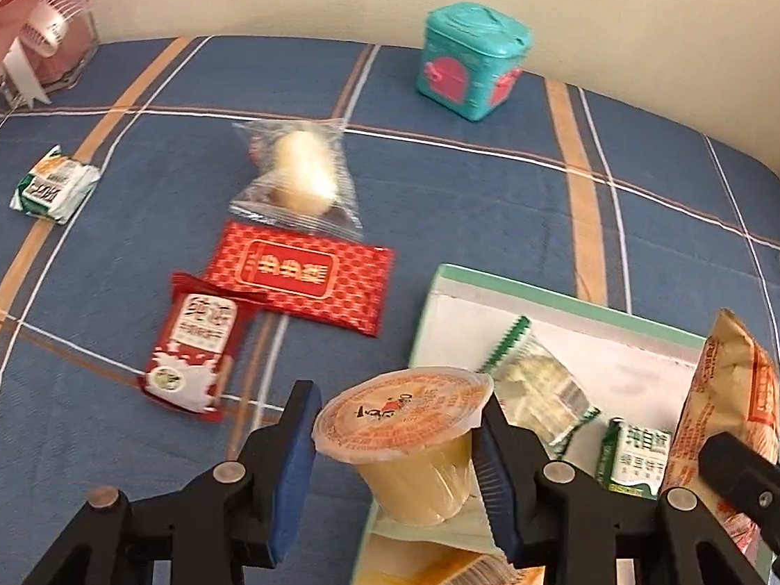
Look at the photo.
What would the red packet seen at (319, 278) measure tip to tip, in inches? 4.4 in
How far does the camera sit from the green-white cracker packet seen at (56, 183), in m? 0.258 m
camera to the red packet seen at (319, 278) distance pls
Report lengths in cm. 25.8 cm
